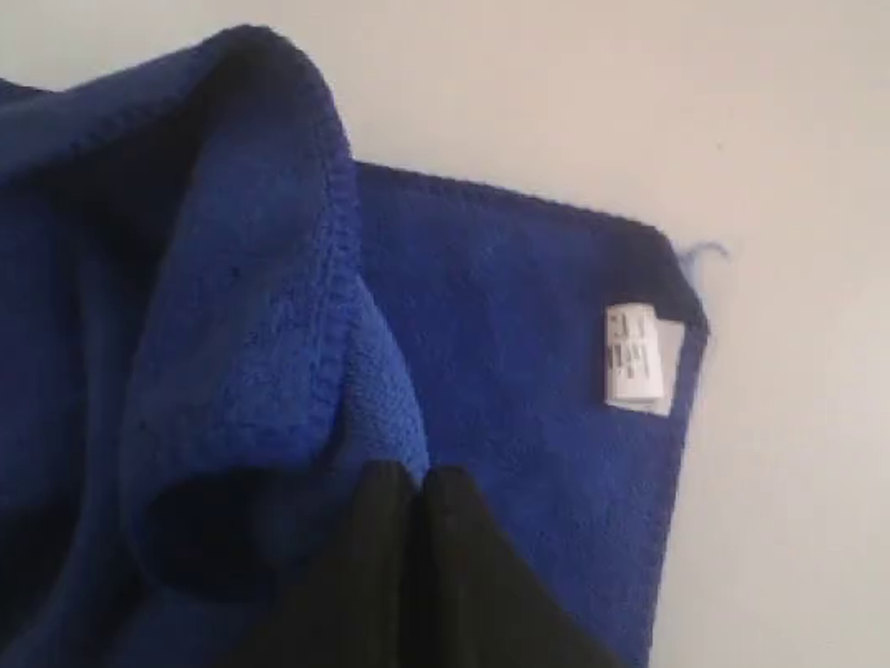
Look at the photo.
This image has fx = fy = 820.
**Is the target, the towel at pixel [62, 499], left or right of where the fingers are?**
left

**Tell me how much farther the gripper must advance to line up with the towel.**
6.8 cm

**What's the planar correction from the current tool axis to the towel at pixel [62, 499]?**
8.2 cm left and 3.8 cm down

